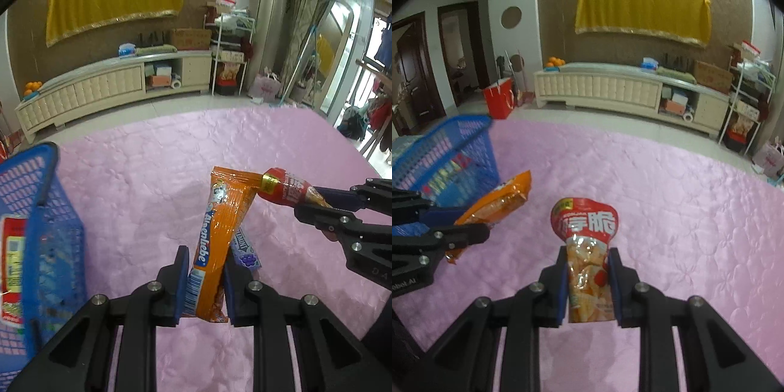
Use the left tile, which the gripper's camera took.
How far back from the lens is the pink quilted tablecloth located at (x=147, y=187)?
Roughly 27.3 cm.
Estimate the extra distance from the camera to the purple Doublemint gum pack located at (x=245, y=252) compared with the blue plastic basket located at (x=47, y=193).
Looks like 9.2 cm.
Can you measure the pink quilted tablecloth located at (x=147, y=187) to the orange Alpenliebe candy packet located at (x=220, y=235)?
~19.6 cm
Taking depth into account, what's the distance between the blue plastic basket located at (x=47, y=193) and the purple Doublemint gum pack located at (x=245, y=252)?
Somewhere around 20.5 cm.
